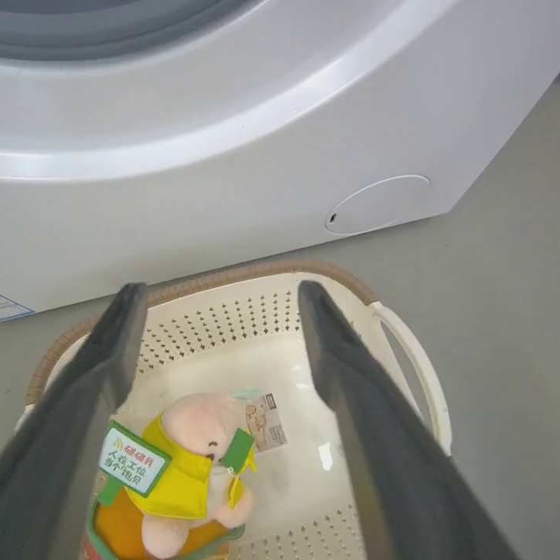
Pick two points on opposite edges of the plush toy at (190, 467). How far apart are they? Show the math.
True span: about 9.2 cm
Edges: (176, 400), (202, 524)
Apparent span = sqrt((202 - 176)^2 + (524 - 400)^2) = 127 px
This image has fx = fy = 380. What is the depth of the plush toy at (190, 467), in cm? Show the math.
Depth = focal length * true span / apparent span = 380 * 9.2 / 127 = 27.5 cm
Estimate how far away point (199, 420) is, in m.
0.291
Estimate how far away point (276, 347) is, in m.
0.438
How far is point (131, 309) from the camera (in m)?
0.101
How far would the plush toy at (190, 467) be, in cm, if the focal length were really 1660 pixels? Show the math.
Depth = focal length * true span / apparent span = 1660 * 9.2 / 127 = 120.3 cm
